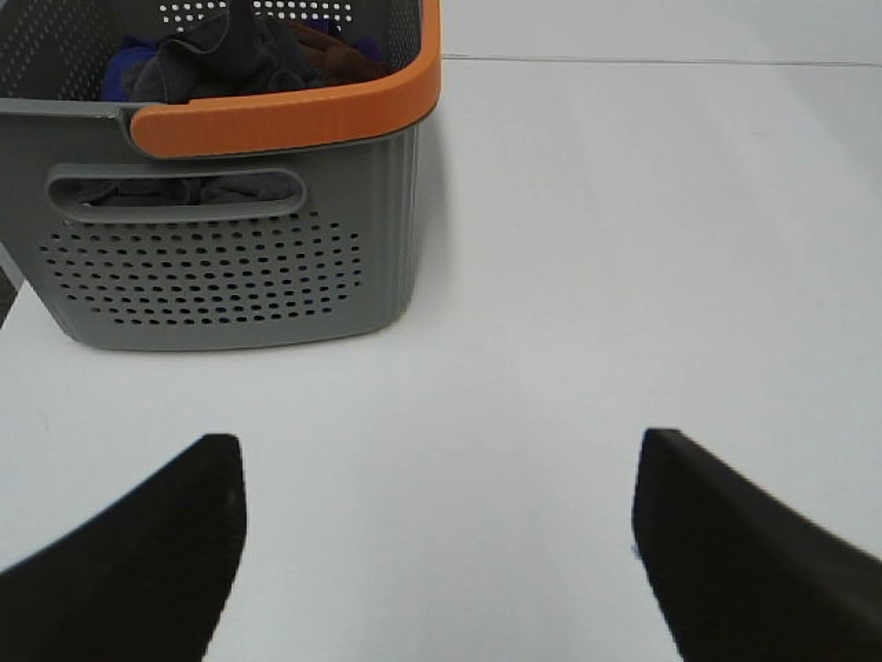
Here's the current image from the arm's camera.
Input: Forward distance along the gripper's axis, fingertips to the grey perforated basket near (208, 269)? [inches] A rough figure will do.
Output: roughly 10 inches
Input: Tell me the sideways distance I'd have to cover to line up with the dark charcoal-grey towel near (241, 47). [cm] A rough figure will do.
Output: left 13 centimetres
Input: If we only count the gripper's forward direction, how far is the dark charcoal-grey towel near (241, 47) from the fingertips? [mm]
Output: roughly 394 millimetres
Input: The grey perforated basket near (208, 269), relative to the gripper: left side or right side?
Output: left
